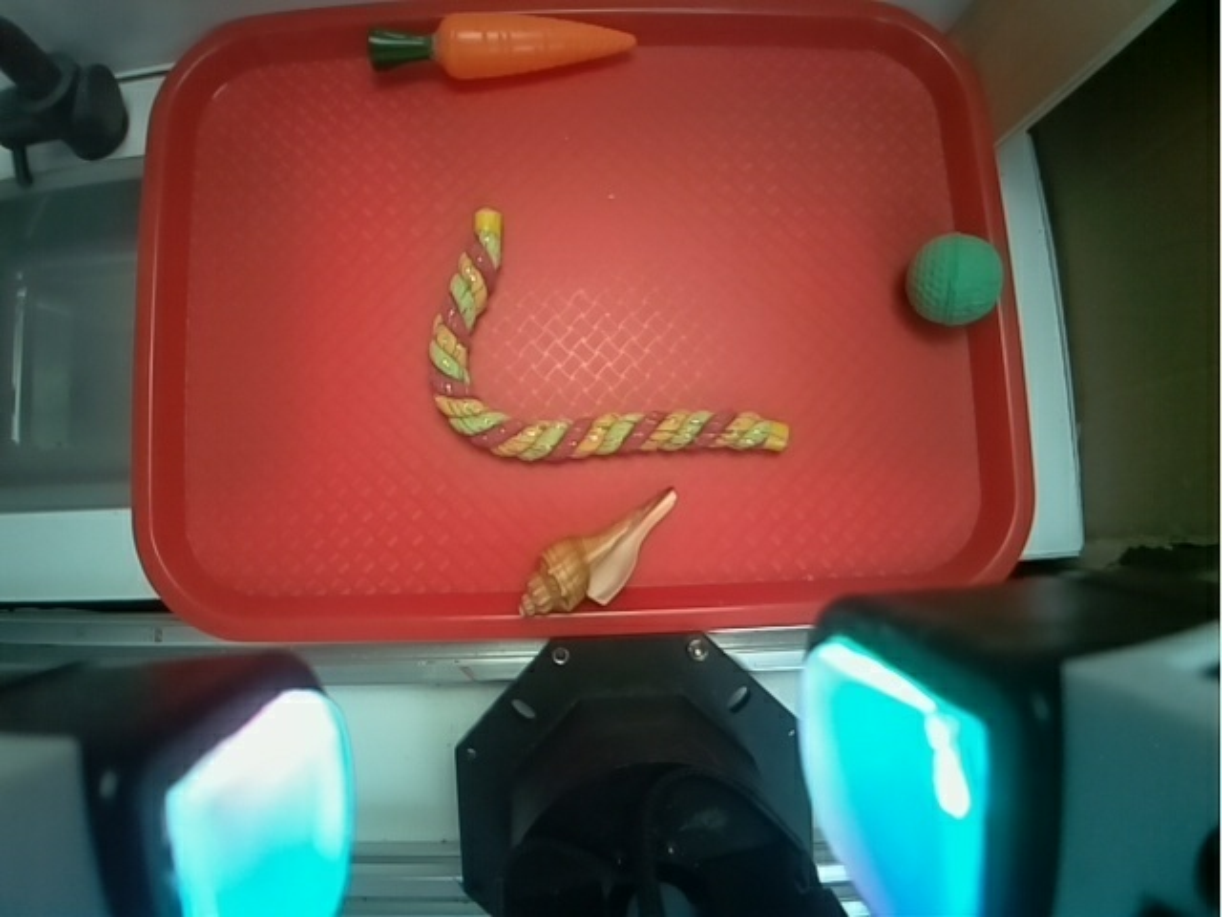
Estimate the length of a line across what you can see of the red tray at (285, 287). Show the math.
Actual size ≈ 42.5 cm
Edges: (138, 325), (1013, 310)
Size in the image = √((1013 - 138)² + (325 - 310)²) = 875 px
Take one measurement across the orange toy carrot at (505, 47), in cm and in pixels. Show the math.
Actual size ≈ 13.4 cm
Edges: (369, 47), (632, 47)
Size in the image = 632 - 369 = 263 px
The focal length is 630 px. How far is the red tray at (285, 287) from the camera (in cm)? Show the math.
Depth = focal length × actual size / size in the image = 630 × 42.5 / 875 = 30.6 cm
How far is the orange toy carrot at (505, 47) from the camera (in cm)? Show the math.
Depth = focal length × actual size / size in the image = 630 × 13.4 / 263 = 32.1 cm
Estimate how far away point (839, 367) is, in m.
0.309
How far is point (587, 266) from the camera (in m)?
0.311
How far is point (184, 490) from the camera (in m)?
0.298
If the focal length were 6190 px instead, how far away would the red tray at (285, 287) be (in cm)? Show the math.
Depth = focal length × actual size / size in the image = 6190 × 42.5 / 875 = 300.7 cm
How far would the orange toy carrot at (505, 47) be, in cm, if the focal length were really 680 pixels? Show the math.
Depth = focal length × actual size / size in the image = 680 × 13.4 / 263 = 34.6 cm
